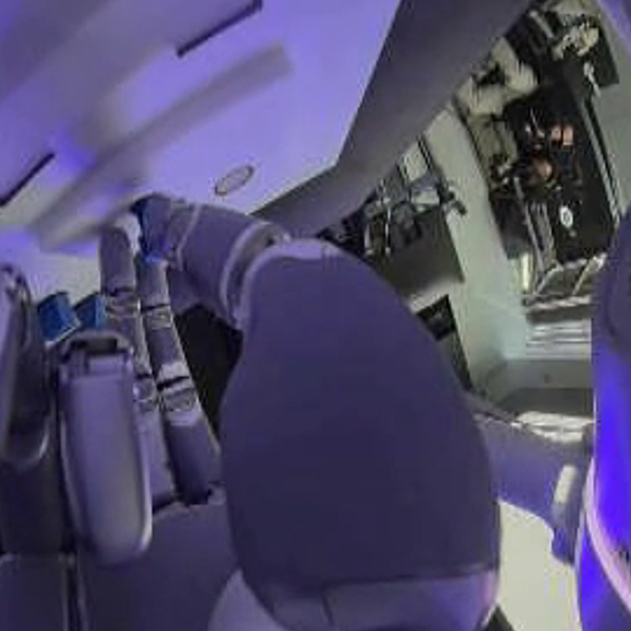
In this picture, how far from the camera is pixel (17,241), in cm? roughly 8.0 centimetres
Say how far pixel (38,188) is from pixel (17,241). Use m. roughly 0.029 metres
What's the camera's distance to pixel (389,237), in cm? roughly 153.8 centimetres
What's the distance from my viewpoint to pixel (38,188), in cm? roughly 6.9 centimetres
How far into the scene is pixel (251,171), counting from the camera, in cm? roughly 16.2 centimetres
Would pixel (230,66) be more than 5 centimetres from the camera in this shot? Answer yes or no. yes
